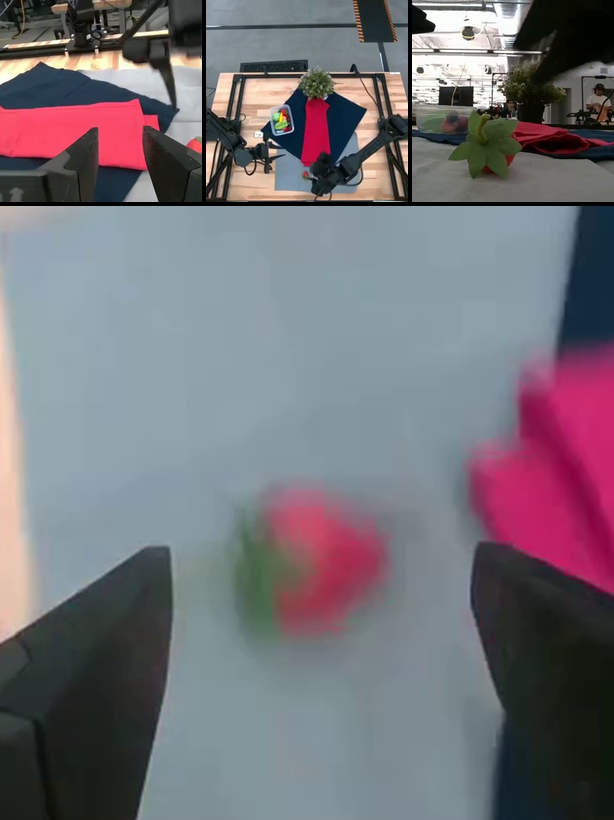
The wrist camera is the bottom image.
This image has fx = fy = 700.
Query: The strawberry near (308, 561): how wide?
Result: 4.0 cm
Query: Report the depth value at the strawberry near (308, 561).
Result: 17.9 cm
